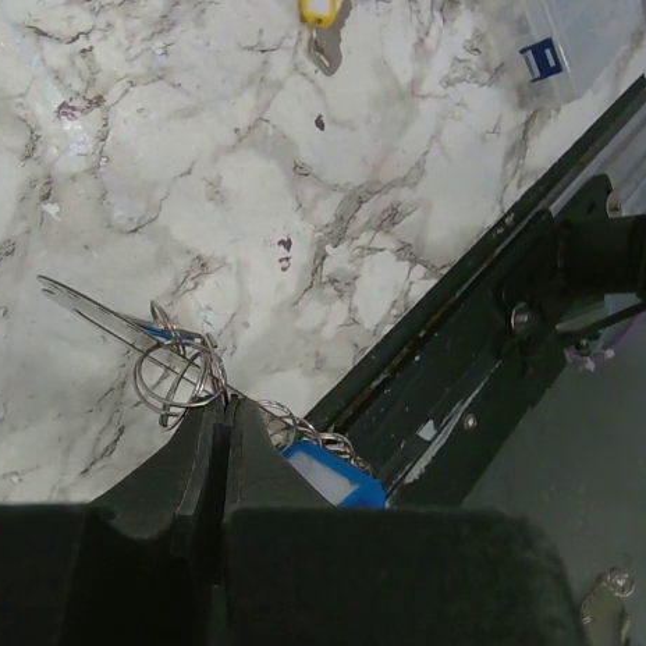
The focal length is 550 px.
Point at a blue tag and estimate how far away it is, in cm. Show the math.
Pixel: (543, 56)
Edge pixels: (535, 43), (549, 76)
Span in the image = √((549 - 535)² + (76 - 43)²) = 36 px
True span ≈ 2.6 cm
Distance = focal length × true span / span in the image = 550 × 2.6 / 36 = 39.7 cm
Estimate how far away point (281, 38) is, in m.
0.31
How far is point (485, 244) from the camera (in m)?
0.43
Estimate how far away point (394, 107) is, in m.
0.36
